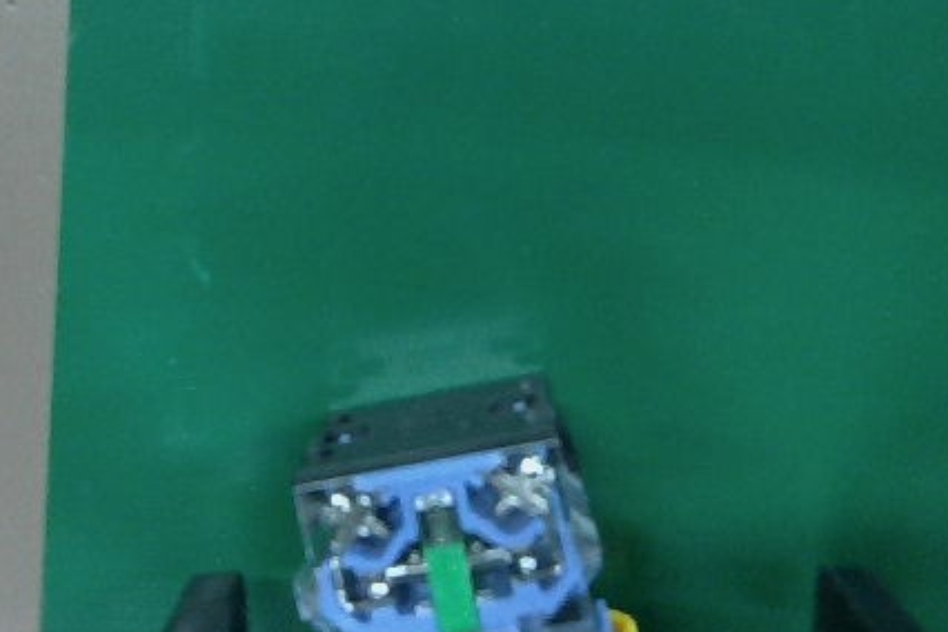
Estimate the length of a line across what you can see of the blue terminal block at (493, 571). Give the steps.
Real size ~ 3.8 cm
Edges: (301, 610), (598, 550)
Apparent size = sqrt((598 - 301)**2 + (610 - 550)**2) = 303 px
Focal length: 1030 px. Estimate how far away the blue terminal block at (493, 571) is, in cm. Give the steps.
Depth = focal length * real size / apparent size = 1030 * 3.8 / 303 = 12.9 cm
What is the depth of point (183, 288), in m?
0.14
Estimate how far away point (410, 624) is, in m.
0.13
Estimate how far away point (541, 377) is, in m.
0.14
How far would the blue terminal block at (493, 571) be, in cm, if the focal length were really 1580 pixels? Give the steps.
Depth = focal length * real size / apparent size = 1580 * 3.8 / 303 = 19.8 cm
